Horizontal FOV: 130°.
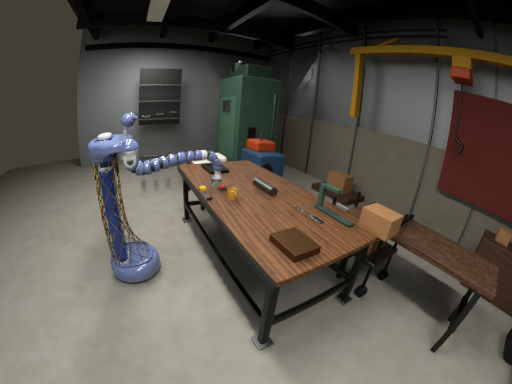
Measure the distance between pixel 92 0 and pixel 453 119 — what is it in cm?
761.2

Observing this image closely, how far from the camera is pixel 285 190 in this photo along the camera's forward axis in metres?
2.46

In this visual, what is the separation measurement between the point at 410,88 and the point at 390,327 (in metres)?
4.19

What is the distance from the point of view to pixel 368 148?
4529 mm

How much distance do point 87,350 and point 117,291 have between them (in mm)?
749

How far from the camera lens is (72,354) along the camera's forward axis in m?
1.03

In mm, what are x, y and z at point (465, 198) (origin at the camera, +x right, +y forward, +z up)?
(3519, 2619, -109)

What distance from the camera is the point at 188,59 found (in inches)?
239.35

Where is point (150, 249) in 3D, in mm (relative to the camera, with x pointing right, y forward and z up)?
(-1153, 2222, -629)

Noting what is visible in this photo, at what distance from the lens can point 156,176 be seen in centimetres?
519.5

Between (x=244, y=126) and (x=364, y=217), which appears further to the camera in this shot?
(x=244, y=126)

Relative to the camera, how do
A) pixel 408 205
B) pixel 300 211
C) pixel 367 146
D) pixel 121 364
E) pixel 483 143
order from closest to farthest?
pixel 121 364, pixel 300 211, pixel 483 143, pixel 408 205, pixel 367 146

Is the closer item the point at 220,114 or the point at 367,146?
the point at 367,146

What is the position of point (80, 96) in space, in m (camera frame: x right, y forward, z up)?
(-5.183, 4.801, 2.820)

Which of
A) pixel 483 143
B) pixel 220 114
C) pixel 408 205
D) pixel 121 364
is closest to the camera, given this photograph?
pixel 121 364

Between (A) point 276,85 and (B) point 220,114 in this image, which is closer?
(A) point 276,85

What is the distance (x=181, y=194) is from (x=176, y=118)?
2702 mm

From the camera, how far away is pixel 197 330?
160.4 cm

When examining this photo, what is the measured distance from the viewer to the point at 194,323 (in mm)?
1669

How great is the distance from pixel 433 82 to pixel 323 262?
4.16m

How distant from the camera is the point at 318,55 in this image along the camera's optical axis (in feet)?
17.16

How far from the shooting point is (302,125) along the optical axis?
6326mm

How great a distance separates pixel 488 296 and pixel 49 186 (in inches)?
299.73
